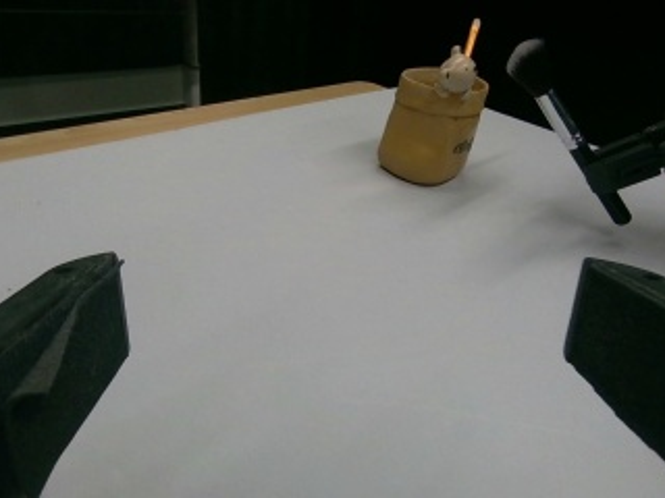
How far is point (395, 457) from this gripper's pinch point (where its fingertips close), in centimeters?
10.2

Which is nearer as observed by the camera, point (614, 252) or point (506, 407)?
point (506, 407)

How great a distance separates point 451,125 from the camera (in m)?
0.359

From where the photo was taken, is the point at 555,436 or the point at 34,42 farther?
the point at 34,42

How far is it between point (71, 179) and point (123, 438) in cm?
22.4

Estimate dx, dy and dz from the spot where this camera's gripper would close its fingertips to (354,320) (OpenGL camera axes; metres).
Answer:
(0.010, -0.030, -0.127)

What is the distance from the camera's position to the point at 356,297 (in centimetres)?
25.6

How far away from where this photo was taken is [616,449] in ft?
0.655

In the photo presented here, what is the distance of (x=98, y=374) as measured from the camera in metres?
0.074

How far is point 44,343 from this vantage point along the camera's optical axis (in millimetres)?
61

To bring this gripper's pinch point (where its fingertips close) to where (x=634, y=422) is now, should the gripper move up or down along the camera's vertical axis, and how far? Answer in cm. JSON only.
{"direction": "down", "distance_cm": 2.1}

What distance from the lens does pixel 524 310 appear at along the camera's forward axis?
270 mm

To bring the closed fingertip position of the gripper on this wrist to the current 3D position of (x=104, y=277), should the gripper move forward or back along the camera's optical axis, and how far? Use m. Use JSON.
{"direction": "back", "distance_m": 0.038}

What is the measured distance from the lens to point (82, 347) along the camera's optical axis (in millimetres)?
69

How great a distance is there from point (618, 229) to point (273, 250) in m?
0.279

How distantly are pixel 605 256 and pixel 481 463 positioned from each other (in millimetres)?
219

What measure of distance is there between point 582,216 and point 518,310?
0.163 m

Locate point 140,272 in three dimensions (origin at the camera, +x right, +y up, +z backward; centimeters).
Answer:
(-10.8, -1.3, -24.5)

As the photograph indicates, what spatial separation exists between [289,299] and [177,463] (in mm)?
104

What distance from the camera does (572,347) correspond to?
0.092 meters

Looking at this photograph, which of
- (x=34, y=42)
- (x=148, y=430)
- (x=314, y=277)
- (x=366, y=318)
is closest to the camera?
(x=148, y=430)

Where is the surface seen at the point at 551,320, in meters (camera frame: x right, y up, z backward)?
(0.124, -0.041, -0.266)

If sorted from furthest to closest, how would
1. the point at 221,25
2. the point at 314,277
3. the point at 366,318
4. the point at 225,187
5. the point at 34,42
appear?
the point at 221,25, the point at 34,42, the point at 225,187, the point at 314,277, the point at 366,318

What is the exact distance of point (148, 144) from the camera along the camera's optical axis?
385 mm

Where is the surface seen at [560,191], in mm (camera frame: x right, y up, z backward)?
(204, 51, -421)

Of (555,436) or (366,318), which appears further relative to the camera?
(366,318)

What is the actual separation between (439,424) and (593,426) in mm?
71
